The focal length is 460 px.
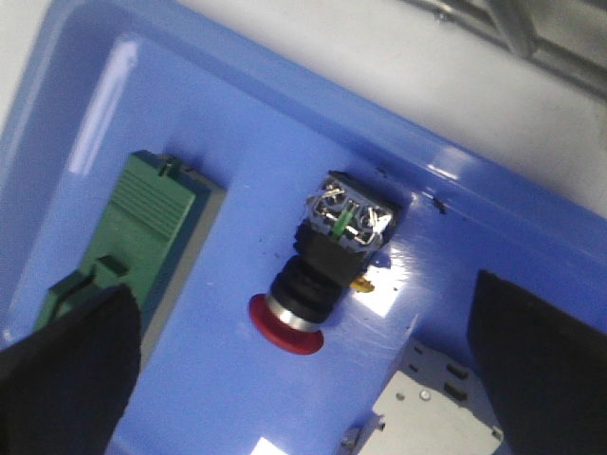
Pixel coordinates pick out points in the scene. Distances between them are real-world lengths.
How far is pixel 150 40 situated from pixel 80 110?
6.0 cm

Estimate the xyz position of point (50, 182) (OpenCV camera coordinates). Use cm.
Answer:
(-15.2, -1.4, 28.0)

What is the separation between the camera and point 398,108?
213 mm

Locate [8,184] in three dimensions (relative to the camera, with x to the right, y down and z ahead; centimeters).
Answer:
(-16.7, -1.2, 26.4)

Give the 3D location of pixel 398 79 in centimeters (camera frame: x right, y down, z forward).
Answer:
(4.3, -5.8, 21.3)

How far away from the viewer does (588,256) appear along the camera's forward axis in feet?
0.544

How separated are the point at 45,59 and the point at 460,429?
0.262 meters

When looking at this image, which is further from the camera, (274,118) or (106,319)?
(274,118)

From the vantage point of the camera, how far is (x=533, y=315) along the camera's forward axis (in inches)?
3.15

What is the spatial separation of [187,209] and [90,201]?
9.3 cm

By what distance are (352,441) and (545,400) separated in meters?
0.155

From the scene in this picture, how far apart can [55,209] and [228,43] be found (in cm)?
16.0

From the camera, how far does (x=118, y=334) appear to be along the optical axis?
0.289 feet

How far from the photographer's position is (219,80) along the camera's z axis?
241mm

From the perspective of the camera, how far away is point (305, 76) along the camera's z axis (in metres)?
0.194

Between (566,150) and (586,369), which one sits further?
(566,150)

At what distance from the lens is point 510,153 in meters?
0.197

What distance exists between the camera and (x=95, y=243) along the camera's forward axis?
0.238m

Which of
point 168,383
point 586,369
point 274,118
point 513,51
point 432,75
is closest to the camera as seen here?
point 586,369

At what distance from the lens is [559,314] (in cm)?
7.9

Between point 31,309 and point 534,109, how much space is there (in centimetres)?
30.9

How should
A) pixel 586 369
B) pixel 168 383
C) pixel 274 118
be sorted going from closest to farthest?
pixel 586 369 → pixel 274 118 → pixel 168 383
